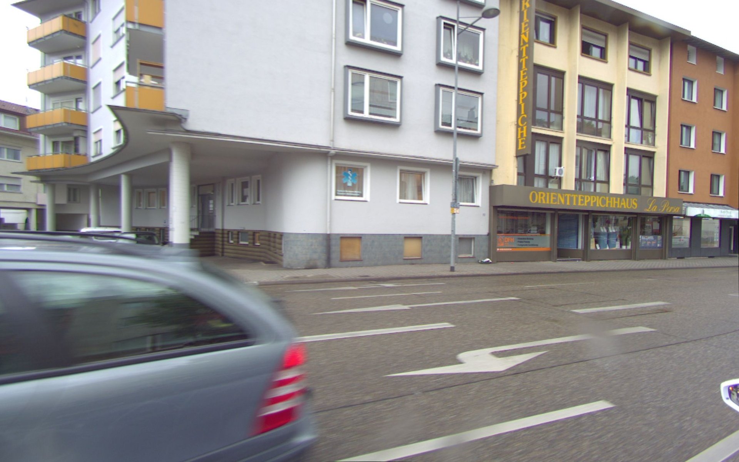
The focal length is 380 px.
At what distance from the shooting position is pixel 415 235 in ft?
53.1

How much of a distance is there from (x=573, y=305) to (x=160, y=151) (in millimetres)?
16875

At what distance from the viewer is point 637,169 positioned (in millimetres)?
22465

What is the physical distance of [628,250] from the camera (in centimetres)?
2203

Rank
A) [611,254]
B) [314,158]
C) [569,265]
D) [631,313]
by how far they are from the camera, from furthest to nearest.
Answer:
[611,254], [569,265], [314,158], [631,313]

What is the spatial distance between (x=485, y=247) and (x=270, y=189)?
1012 centimetres

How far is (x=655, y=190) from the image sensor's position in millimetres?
22672

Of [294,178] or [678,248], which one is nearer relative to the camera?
[294,178]

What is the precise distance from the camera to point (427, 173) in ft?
53.1

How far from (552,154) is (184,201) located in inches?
686

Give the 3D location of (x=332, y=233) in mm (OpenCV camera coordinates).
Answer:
(-1526, -12, 14448)

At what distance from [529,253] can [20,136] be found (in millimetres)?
45495

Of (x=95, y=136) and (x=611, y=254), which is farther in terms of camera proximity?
(x=95, y=136)

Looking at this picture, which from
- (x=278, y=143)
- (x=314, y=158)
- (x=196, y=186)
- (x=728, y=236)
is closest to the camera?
(x=278, y=143)

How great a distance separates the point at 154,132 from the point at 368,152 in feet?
23.4

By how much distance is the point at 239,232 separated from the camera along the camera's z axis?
814 inches

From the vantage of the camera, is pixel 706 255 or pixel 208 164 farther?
pixel 706 255

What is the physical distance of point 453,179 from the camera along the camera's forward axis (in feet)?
47.8

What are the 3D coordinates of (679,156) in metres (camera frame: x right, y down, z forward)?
(19.32, -4.69, 23.82)

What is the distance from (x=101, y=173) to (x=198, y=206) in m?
5.99

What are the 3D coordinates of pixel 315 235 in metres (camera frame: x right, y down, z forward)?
(-2.14, 0.06, 14.17)

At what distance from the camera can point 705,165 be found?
25.1m

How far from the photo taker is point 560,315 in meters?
6.84
